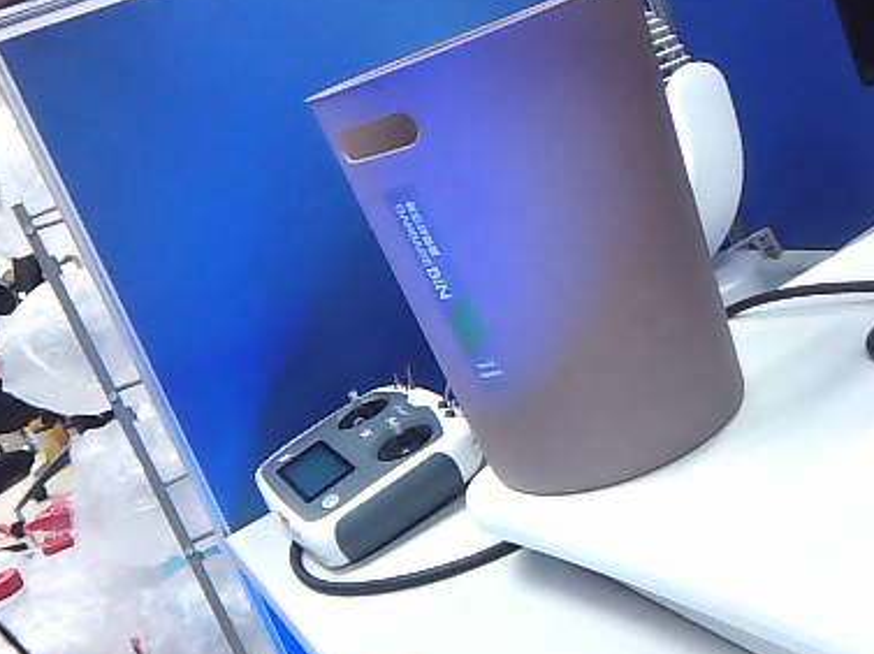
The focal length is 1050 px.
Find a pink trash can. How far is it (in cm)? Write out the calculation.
Position in the image: (529, 246)
Endpoints: (483, 26), (692, 451)
Size in pixels = √((692 − 483)² + (451 − 26)²) = 474 px
Actual size ≈ 25.8 cm
Depth = focal length × actual size ÷ size in pixels = 1050 × 25.8 ÷ 474 = 57.2 cm
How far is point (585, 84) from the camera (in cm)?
52.4
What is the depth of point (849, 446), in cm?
53.2
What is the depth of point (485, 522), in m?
0.618
